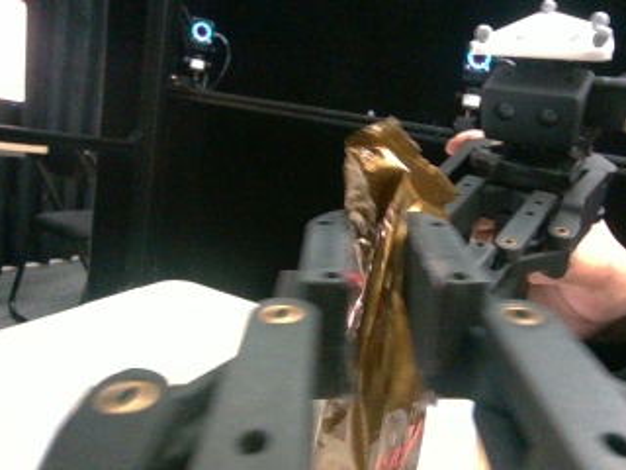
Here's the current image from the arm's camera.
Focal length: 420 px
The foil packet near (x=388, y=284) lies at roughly 0.3 ft from the camera.
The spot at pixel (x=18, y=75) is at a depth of 6.5 ft.
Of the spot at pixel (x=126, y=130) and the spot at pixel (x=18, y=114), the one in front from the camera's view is the spot at pixel (x=126, y=130).
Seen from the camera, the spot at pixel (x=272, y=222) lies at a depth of 3.9 ft.
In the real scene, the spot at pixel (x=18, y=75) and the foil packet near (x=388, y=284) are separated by 8.0 ft, point to point.
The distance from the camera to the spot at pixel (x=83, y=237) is 4.9 ft.
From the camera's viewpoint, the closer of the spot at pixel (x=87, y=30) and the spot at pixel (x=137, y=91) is the spot at pixel (x=137, y=91).
